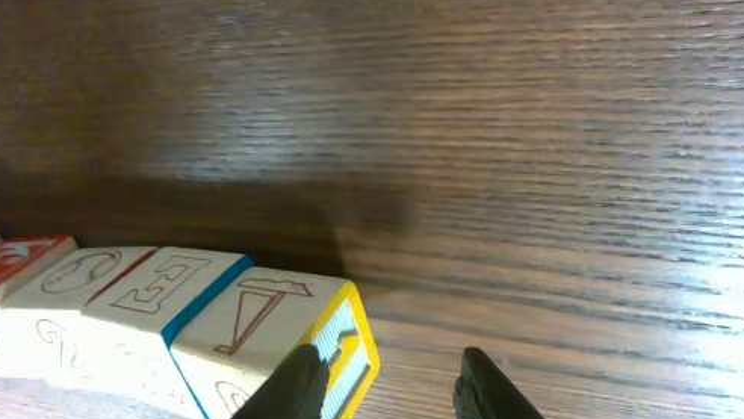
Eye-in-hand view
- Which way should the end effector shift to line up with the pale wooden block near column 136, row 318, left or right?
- Left.
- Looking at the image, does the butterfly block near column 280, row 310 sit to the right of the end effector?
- No.
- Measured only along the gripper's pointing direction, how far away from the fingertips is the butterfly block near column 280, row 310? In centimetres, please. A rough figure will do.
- 2 cm.
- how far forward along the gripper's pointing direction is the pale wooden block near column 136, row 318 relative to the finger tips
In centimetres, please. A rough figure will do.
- 2 cm.
